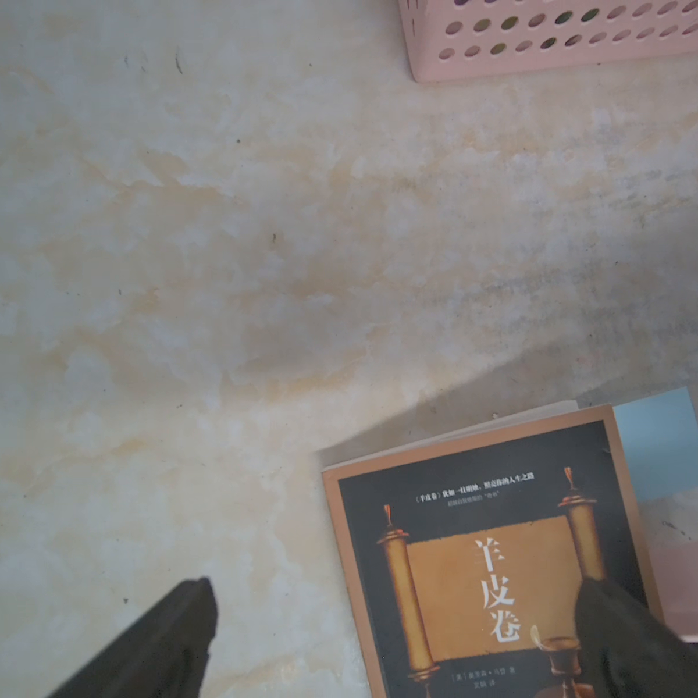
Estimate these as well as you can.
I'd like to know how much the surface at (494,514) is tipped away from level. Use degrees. 12
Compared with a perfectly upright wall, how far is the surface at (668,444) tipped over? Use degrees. 86
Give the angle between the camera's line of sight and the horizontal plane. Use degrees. 84
